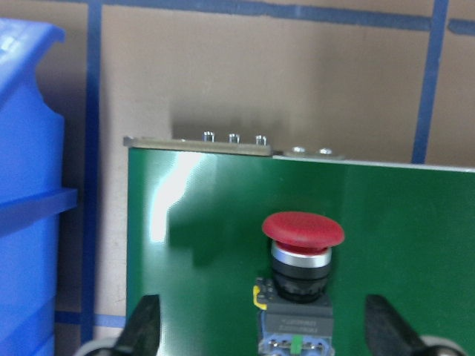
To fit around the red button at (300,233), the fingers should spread 2.3 centimetres.
